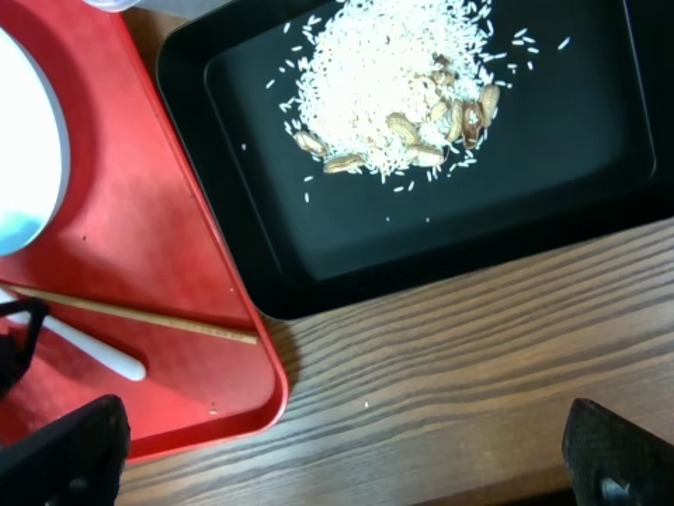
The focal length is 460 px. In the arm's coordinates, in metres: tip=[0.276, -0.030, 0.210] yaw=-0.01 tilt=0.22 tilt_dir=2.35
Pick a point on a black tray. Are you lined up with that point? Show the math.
Black tray: at (594, 166)
Where the gripper would land: (399, 216)
Error right in the image: about 0.116 m
Error up in the image: about 0.035 m
Image right, in the arm's axes = (cos(yaw), sin(yaw)) = (cos(-0.01), sin(-0.01)) = (1.000, -0.010)
Image up, in the arm's axes = (-sin(yaw), cos(yaw)) = (0.010, 1.000)
Move = error right * image right + error up * image up = 0.116 * (1.000, -0.010) + 0.035 * (0.010, 1.000) = (0.116, 0.034) m
Target = tip + move = (0.276, -0.030) + (0.116, 0.034) = (0.392, 0.004) m
Length of the move = sqrt(0.116^2 + 0.034^2) = 0.121 m
Lined up (within 0.02 m)? 0.121 >= 0.02, so no
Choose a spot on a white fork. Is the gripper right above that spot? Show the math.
White fork: at (101, 352)
Where the gripper would land: (399, 216)
Error right in the image: about -0.240 m
Error up in the image: about -0.121 m
Image right, in the arm's axes = (cos(yaw), sin(yaw)) = (cos(-0.01), sin(-0.01)) = (1.000, -0.010)
Image up, in the arm's axes = (-sin(yaw), cos(yaw)) = (0.010, 1.000)
Move = error right * image right + error up * image up = -0.240 * (1.000, -0.010) + (-0.121) * (0.010, 1.000) = (-0.241, -0.119) m
Target = tip + move = (0.276, -0.030) + (-0.241, -0.119) = (0.035, -0.149) m
Length of the move = sqrt((-0.241)^2 + (-0.119)^2) = 0.269 m
Lined up (within 0.02 m)? 0.269 >= 0.02, so no
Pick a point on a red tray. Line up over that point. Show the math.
Red tray: at (129, 250)
Where the gripper would land: (399, 216)
Error right in the image: about -0.204 m
Error up in the image: about -0.035 m
Image right, in the arm's axes = (cos(yaw), sin(yaw)) = (cos(-0.01), sin(-0.01)) = (1.000, -0.010)
Image up, in the arm's axes = (-sin(yaw), cos(yaw)) = (0.010, 1.000)
Move = error right * image right + error up * image up = -0.204 * (1.000, -0.010) + (-0.035) * (0.010, 1.000) = (-0.204, -0.033) m
Target = tip + move = (0.276, -0.030) + (-0.204, -0.033) = (0.072, -0.063) m
Length of the move = sqrt((-0.204)^2 + (-0.033)^2) = 0.207 m
Lined up before moving (within 0.02 m)? 0.207 >= 0.02, so no
